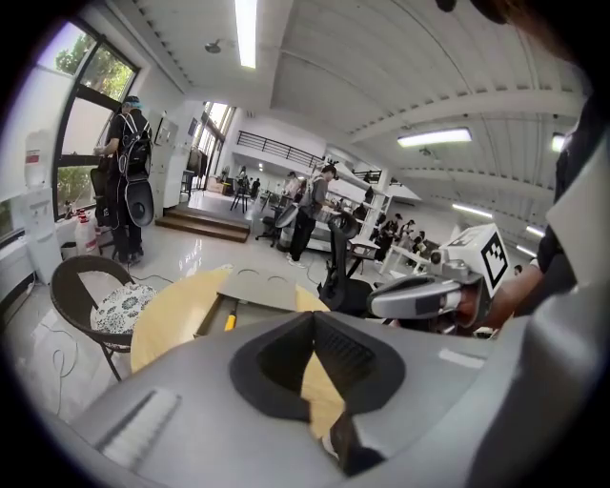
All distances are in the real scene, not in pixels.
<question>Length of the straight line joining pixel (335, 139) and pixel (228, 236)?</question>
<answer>About 305 centimeters.</answer>
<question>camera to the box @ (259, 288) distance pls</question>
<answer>About 44 centimeters.</answer>
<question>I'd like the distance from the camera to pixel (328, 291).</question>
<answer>About 107 centimeters.</answer>
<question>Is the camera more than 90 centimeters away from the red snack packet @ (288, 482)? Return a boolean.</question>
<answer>Red snack packet not found.</answer>
